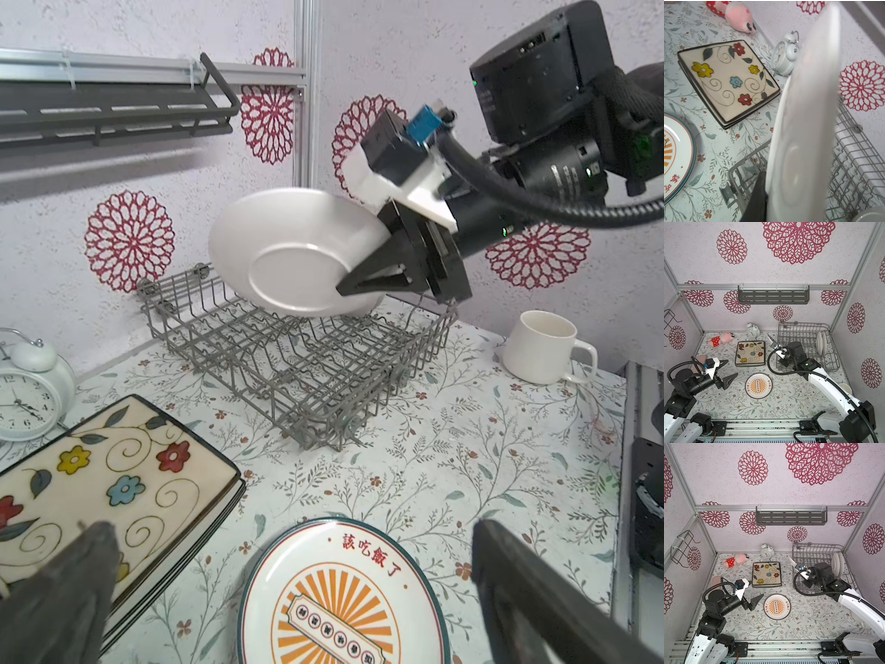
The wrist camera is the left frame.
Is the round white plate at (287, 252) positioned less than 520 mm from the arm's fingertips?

yes

